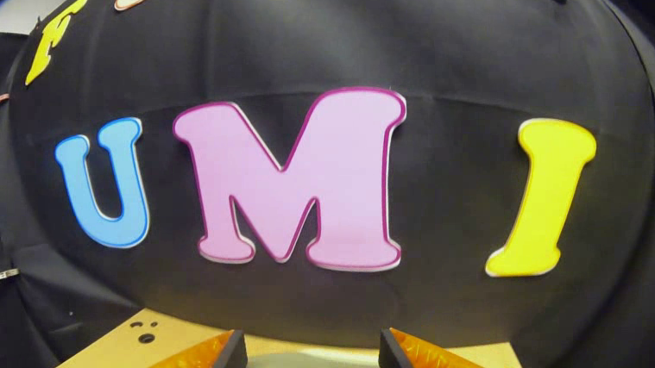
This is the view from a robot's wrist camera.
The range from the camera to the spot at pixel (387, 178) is 37.3 cm.
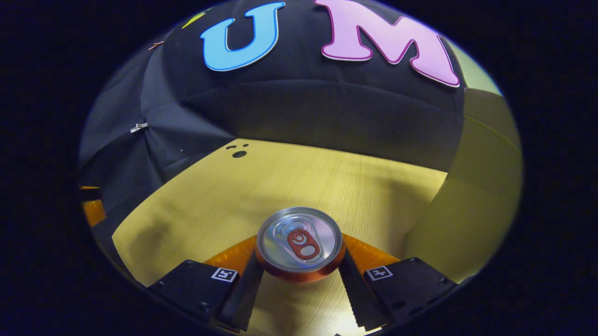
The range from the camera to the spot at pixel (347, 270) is 7.6 cm.
